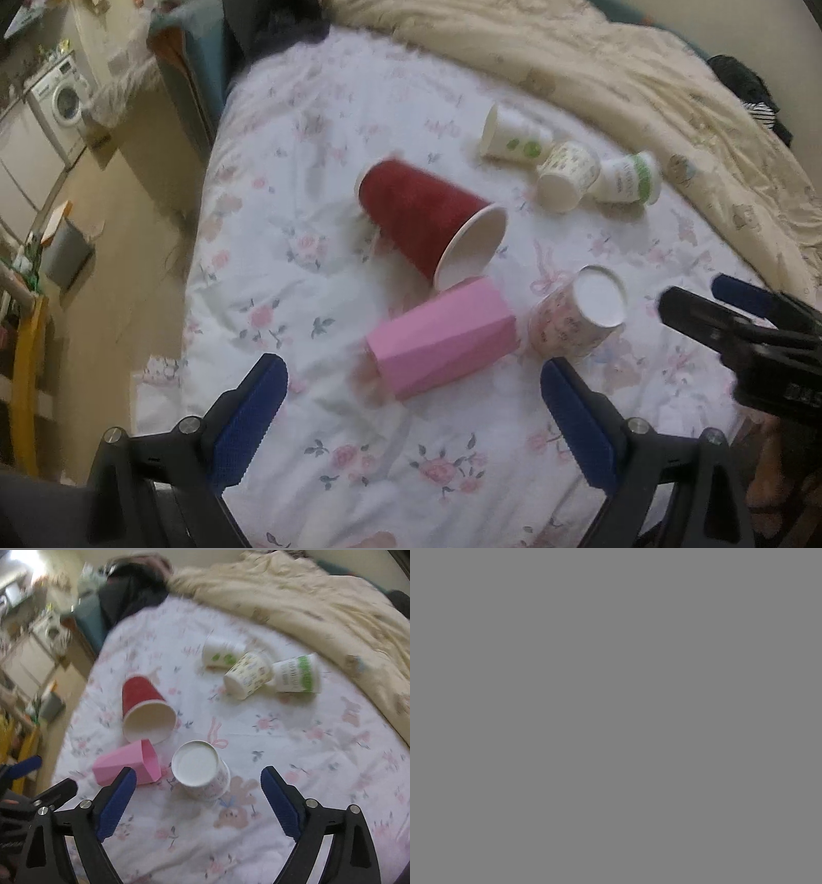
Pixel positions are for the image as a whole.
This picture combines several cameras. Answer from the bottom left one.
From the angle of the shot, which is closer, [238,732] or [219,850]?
[219,850]

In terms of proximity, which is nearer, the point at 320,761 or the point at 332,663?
the point at 320,761

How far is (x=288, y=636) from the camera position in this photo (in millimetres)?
368

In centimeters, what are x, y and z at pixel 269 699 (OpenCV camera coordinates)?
(11.7, -3.2, 29.2)

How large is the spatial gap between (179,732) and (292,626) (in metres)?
0.364

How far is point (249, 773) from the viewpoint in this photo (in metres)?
0.225

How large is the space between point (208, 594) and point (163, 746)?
570 millimetres

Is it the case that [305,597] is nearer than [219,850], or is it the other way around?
[219,850]

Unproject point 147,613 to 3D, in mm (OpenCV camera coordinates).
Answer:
(-238, -435, 595)

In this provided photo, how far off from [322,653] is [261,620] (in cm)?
19.7

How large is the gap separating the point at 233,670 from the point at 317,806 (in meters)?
0.242

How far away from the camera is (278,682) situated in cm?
26.7

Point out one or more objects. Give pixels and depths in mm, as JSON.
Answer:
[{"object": "floral paper cup", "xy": [202, 773], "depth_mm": 171}, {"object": "pink faceted cup", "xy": [118, 759], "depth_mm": 209}, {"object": "red cup", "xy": [145, 710], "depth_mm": 230}]

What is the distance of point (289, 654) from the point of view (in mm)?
331

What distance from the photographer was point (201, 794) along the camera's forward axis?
18.7 cm

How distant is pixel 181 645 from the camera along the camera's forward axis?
432 mm

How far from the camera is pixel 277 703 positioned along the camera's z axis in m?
0.285

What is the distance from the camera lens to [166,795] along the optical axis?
22.7 cm
